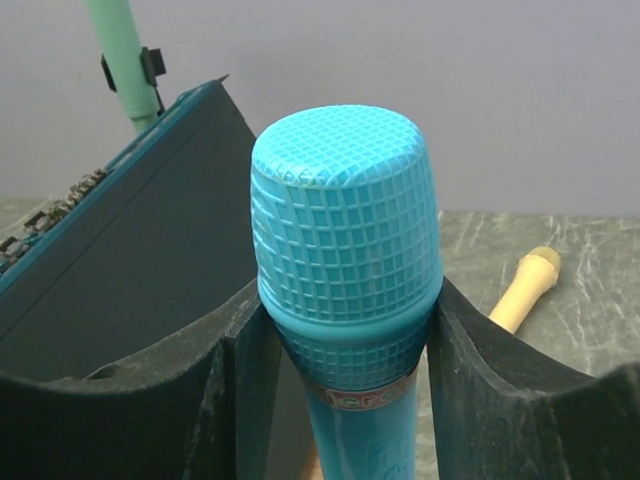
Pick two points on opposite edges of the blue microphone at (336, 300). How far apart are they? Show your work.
Actual span: about 3.9 cm
Edges: (267, 307), (438, 290)
Span in the image = sqrt((438 - 267)^2 + (307 - 290)^2) = 172 px
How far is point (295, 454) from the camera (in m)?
0.42
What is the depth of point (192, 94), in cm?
43.1
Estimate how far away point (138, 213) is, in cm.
33.3
